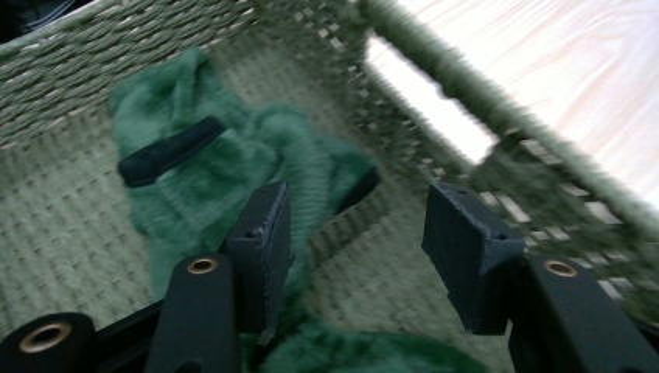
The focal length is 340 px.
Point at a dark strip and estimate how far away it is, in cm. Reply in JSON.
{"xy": [171, 149], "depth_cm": 15.8}
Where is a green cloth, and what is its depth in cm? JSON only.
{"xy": [233, 171], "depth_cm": 16.5}
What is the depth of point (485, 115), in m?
0.123
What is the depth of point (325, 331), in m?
0.175
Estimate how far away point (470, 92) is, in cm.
12.4
